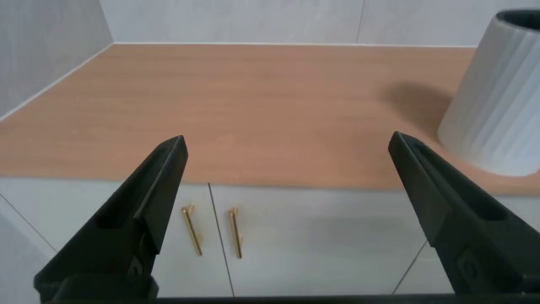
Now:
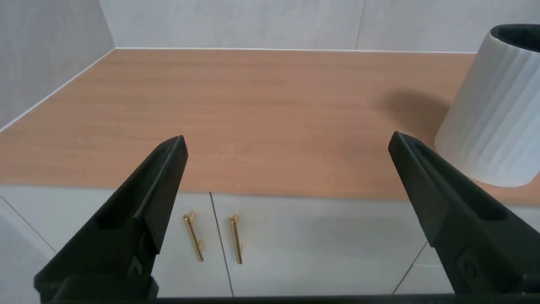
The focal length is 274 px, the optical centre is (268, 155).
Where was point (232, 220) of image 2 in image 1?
[231, 213]
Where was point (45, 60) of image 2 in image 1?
[41, 53]
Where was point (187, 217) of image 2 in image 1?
[185, 209]
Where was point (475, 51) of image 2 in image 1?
[476, 45]
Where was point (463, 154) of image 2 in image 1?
[467, 144]
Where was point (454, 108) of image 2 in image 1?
[457, 99]
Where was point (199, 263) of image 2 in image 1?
[198, 258]
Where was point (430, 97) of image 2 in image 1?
[432, 90]
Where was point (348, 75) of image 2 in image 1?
[349, 69]
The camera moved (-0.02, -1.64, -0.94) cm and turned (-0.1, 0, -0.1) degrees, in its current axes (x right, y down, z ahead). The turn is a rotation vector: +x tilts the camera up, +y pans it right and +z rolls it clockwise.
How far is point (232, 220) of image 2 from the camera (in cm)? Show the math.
Same point in image 1: (231, 213)
Lens distortion: small
Without the rotation = (231, 213) rotated by (0.1, 0, 0.1) degrees = (231, 212)
Disparity in y = 212 - 220 = -8 px, too small to triangulate
Depth ≈ 48.3 cm
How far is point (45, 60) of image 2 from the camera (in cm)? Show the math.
Same point in image 1: (41, 53)
Lens distortion: too large to triangulate
Depth ≈ 64.1 cm
